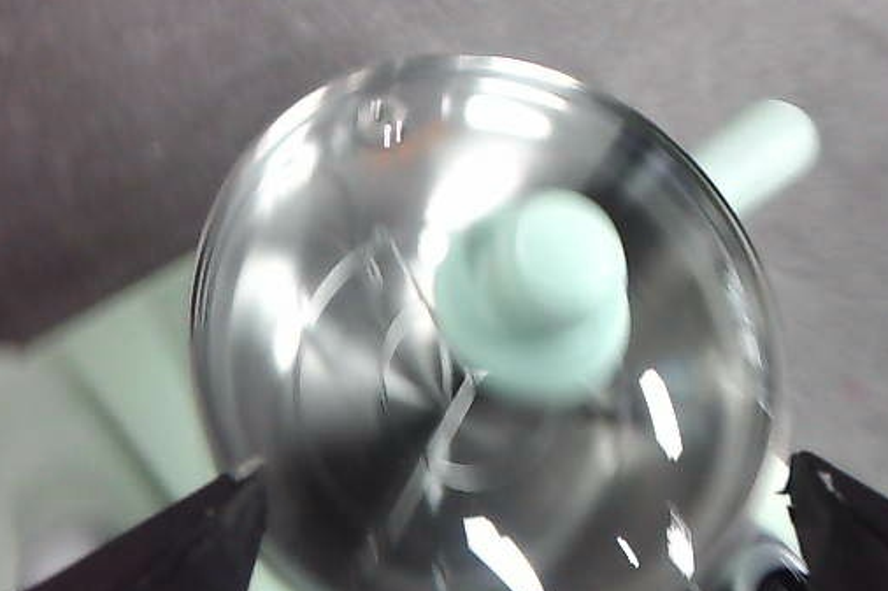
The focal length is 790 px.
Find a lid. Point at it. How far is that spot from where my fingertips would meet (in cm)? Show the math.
Where the fingertips would meet: at (535, 481), depth: about 12.3 cm
Lid: at (483, 320), depth: about 17.8 cm
Forward = object depth - fingertip depth = 17.8 - 12.3 = 5.5 cm
Right of the fingertips: about -1.1 cm
Down from the fingertips: about -2.3 cm
Straight-line distance = sqrt(forward^2 + right^2 + down^2) = sqrt(5.5^2 + (-1.1)^2 + (-2.3)^2) = 6.1 cm
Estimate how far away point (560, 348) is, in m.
0.181
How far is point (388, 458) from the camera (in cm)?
19.4
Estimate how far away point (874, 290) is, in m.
0.434
